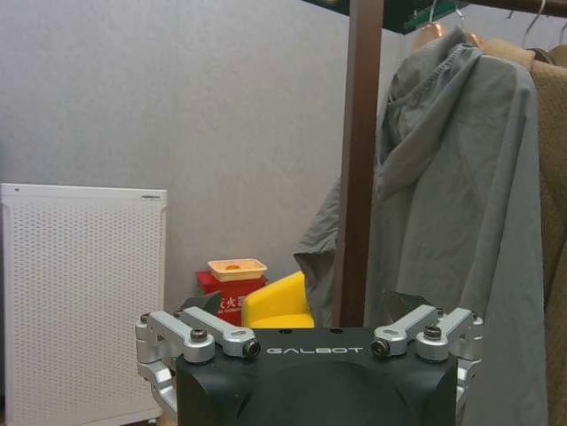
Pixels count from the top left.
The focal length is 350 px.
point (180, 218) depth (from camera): 1.9 m
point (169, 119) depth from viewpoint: 1.8 m
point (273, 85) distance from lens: 2.0 m
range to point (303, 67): 2.1 m
